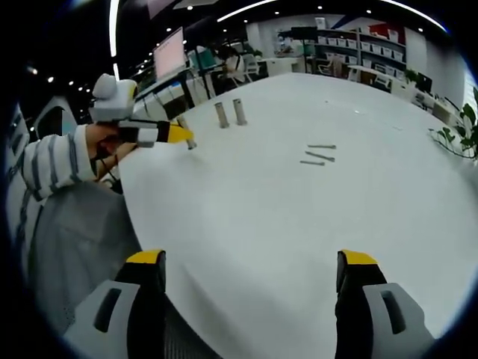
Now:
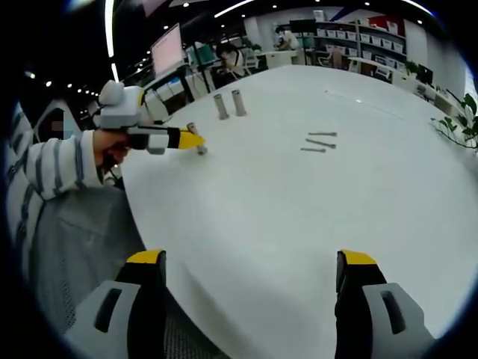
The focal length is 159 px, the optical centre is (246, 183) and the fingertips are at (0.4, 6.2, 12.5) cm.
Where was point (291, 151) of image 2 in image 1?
[290, 163]
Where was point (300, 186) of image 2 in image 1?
[299, 198]
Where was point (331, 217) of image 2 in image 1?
[329, 227]
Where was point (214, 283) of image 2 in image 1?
[213, 287]
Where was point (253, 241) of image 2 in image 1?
[251, 249]
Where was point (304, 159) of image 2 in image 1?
[304, 171]
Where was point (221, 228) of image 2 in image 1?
[219, 235]
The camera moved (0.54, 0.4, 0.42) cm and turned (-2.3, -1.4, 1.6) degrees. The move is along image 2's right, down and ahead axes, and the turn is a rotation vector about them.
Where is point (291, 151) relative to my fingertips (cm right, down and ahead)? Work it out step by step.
Match in image 1: (290, 163)
Lens distortion: small
Without the rotation = (290, 163) rotated by (2.3, 1.4, -1.6) degrees = (294, 155)
Parallax in y = 155 - 151 = 4 px, too small to triangulate
Estimated depth ≈ 23.4 cm
Right of the camera ≈ 6.9 cm
Down from the camera ≈ -4.9 cm
Offset = (right, down, depth) - fingertips = (6.9, -4.9, 23.4) - (0.4, 6.2, 12.5) = (6.5, -11.1, 10.9) cm
Would the fingertips close on that exact spot? no
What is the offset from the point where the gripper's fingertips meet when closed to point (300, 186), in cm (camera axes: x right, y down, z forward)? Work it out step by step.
Match in image 1: (299, 198)
Lens distortion: small
Without the rotation = (299, 198) rotated by (2.3, 1.4, -1.6) degrees = (304, 190)
Parallax in x = 304 - 300 = 4 px, too small to triangulate
Estimated depth ≈ 18.8 cm
Right of the camera ≈ 6.6 cm
Down from the camera ≈ 0.4 cm
Offset = (right, down, depth) - fingertips = (6.6, 0.4, 18.8) - (0.4, 6.2, 12.5) = (6.2, -5.8, 6.3) cm
Would the fingertips close on that exact spot? no
